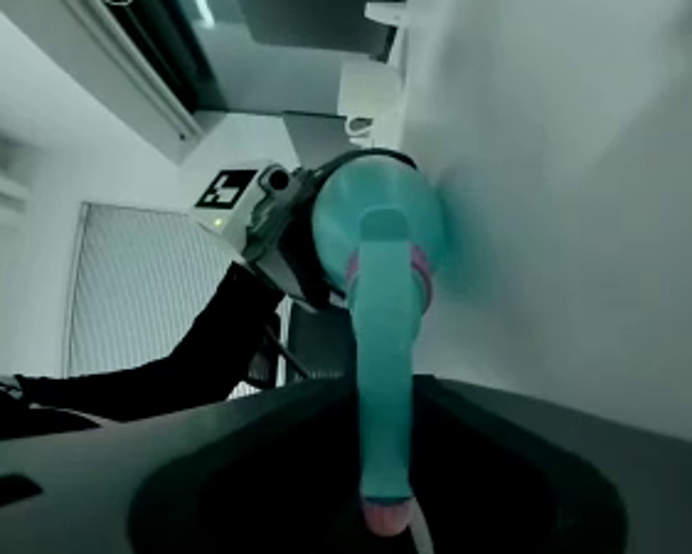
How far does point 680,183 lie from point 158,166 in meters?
2.259

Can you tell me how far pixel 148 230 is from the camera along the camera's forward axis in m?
1.930

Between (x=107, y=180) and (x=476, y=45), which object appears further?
(x=107, y=180)

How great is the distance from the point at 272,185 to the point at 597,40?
27.8cm

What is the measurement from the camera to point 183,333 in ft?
6.351

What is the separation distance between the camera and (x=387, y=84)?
0.415 meters

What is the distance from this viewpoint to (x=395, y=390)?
10.3 cm

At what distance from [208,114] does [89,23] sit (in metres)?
1.049

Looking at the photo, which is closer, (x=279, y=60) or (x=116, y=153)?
(x=279, y=60)

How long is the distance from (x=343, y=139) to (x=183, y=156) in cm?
125.6

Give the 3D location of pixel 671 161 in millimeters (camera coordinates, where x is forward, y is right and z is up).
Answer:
(59, 68, 22)

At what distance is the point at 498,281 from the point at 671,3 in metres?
0.120

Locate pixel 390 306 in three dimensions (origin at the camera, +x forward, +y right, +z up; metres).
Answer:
(0.105, 0.012, -0.008)

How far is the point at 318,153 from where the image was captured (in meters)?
1.265

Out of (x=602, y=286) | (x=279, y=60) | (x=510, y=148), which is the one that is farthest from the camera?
(x=279, y=60)

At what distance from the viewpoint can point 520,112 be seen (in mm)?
128

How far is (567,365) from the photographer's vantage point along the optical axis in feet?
0.329

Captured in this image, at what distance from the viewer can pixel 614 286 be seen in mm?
80

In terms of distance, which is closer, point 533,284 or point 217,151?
point 533,284

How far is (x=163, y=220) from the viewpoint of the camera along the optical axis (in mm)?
1936

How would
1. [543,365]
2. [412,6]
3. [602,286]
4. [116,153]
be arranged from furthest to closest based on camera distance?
1. [116,153]
2. [412,6]
3. [543,365]
4. [602,286]

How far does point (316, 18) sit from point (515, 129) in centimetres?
50.2

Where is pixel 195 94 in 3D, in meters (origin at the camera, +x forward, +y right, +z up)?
(1.854, -0.860, 0.974)
